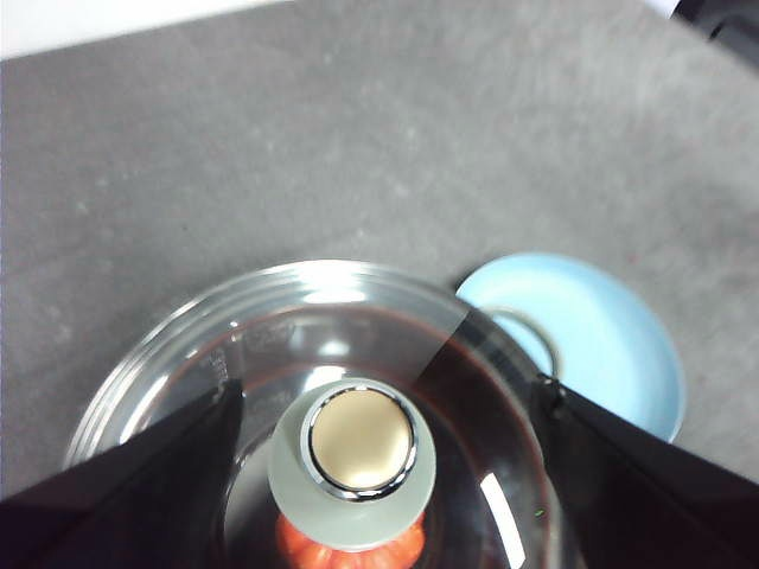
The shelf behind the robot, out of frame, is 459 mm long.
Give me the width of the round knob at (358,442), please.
about 3.9 centimetres
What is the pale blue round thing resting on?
The dark grey surface
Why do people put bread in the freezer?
Freezing slows mold and staling, so the bread keeps much longer.
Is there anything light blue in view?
Yes, there's a light blue round item on the right side.
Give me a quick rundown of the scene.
A clear lid with a shiny rim and a round knob sits in the foreground between dark gripper fingers, with something red showing below the knob. A pale blue round item is behind it to the right. Everything is on a dark grey surface.
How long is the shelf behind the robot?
459 mm
